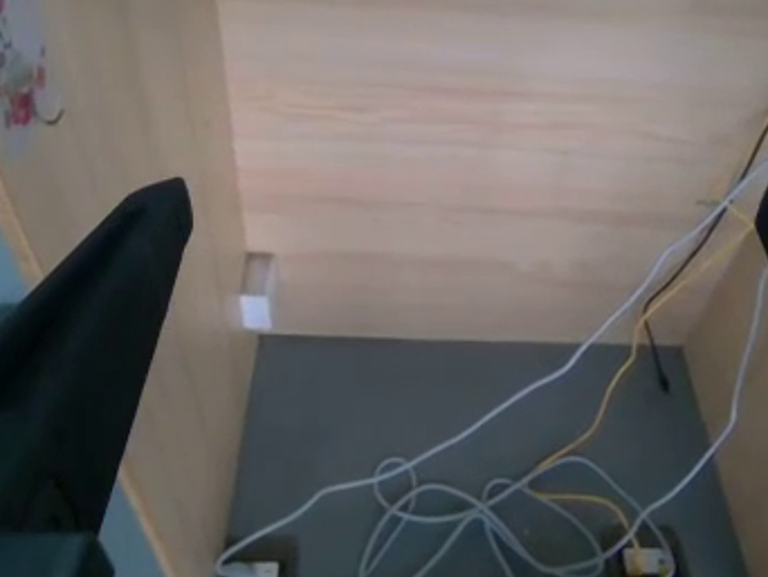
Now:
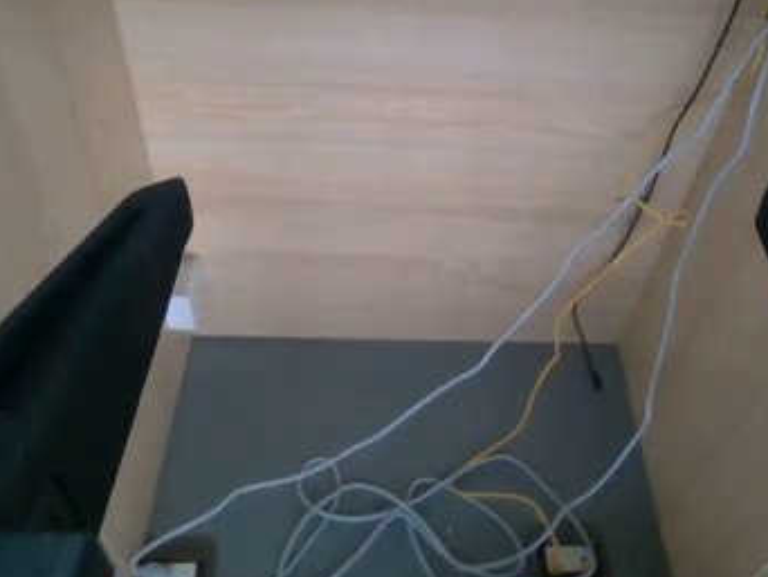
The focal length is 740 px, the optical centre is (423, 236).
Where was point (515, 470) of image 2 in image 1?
[589, 472]
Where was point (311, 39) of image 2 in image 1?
[414, 42]
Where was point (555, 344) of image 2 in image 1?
[632, 346]
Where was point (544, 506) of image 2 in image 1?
[623, 508]
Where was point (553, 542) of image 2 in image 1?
[633, 544]
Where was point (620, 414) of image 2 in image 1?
[691, 416]
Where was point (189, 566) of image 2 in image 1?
[272, 566]
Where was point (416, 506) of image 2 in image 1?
[493, 507]
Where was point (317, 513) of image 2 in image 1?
[395, 513]
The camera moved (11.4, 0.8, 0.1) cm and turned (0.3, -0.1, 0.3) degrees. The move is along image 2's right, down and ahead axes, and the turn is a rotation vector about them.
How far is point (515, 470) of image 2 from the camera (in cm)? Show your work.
In image 1: (589, 472)
Lens distortion: small
With the camera's turn undone = (589, 472) rotated by (-0.3, 0.1, -0.3) degrees = (592, 475)
Parallax in x = 592 - 515 = 77 px
Pixels from centre = 592 - 423 = 169 px
Depth = (focal length * move right - pixels from centre * move ahead) / parallax = (740 * 11.4 - 169 * 0.1) / 77 = (8436 - 16.9) / 77 = 8419.1 / 77 = 109.3 cm
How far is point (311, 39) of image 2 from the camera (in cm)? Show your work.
In image 1: (414, 42)
Lens distortion: small
With the camera's turn undone = (414, 42) rotated by (-0.3, 0.1, -0.3) degrees = (414, 46)
Parallax in x = 414 - 311 = 103 px
Pixels from centre = 414 - 423 = -9 px
Depth = (focal length * move right - pixels from centre * move ahead) / parallax = (740 * 11.4 - (-9) * 0.1) / 103 = (8436 - (-0.9)) / 103 = 8436.9 / 103 = 81.9 cm
